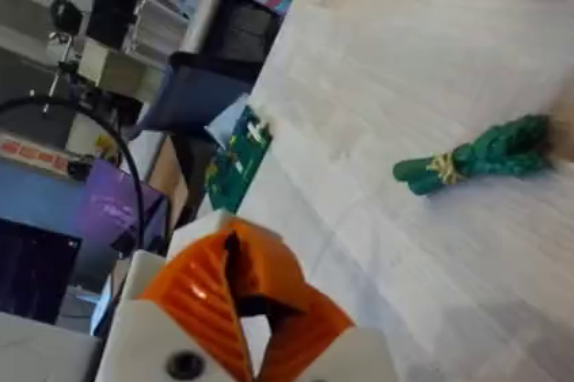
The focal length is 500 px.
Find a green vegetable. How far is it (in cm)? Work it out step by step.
Position in the image: (481, 153)
Edge pixels: (400, 181), (549, 139)
Span in pixels = sqrt((549 - 400)^2 + (181 - 139)^2) = 155 px
Actual span ≈ 9.3 cm
Depth = focal length * actual span / span in pixels = 500 * 9.3 / 155 = 30.0 cm
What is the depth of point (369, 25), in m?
0.51
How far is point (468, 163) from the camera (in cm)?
30.1
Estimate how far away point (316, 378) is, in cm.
14.1
